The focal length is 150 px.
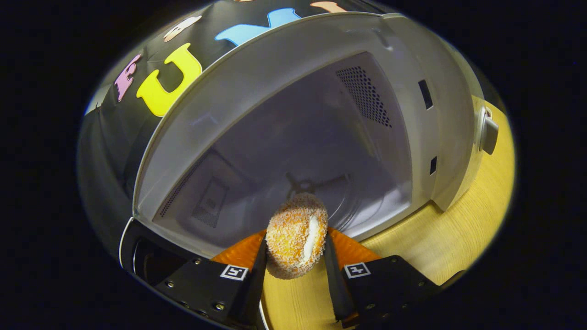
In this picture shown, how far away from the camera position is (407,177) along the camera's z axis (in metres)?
0.109

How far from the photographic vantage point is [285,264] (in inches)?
3.64

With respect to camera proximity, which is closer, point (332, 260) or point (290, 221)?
point (332, 260)

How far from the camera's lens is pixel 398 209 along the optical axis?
0.129 meters

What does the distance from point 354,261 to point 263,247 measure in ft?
0.237

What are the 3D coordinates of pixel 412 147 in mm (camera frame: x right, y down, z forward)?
(84, -17, 79)

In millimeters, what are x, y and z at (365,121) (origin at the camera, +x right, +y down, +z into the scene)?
(74, -55, 133)

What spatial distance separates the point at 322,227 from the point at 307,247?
2.4 centimetres

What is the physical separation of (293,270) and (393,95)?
0.155 metres

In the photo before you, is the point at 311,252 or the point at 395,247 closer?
the point at 311,252

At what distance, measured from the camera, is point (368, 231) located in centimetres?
13.9

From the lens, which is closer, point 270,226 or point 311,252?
point 311,252

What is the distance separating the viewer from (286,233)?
11.1cm

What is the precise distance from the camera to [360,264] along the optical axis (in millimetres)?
62

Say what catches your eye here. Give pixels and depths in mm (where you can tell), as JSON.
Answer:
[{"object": "control knob", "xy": [488, 133]}, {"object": "cream filling", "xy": [311, 238], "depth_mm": 108}]

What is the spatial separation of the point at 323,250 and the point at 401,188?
11.4cm

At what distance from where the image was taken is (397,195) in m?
0.142

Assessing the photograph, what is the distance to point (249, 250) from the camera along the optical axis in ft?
0.306
